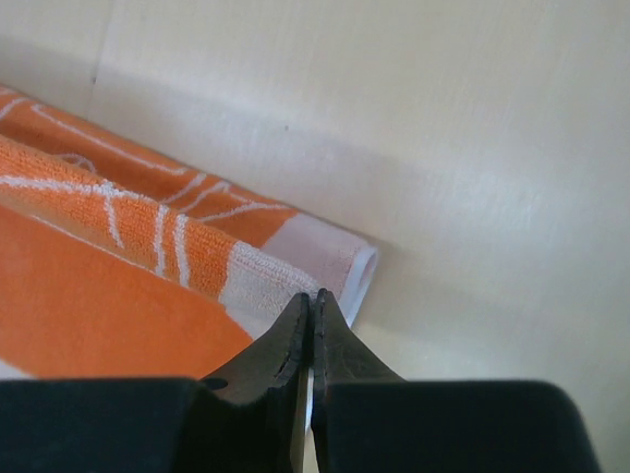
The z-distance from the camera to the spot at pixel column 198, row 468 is 3 centimetres.
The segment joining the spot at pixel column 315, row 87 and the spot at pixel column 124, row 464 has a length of 25 centimetres.
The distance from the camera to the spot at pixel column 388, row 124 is 26 centimetres.
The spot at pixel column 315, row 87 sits 26 centimetres from the camera.
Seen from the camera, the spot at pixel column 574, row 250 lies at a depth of 24 centimetres.
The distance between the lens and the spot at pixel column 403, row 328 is 26 centimetres.
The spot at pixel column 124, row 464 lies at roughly 3 centimetres from the camera.
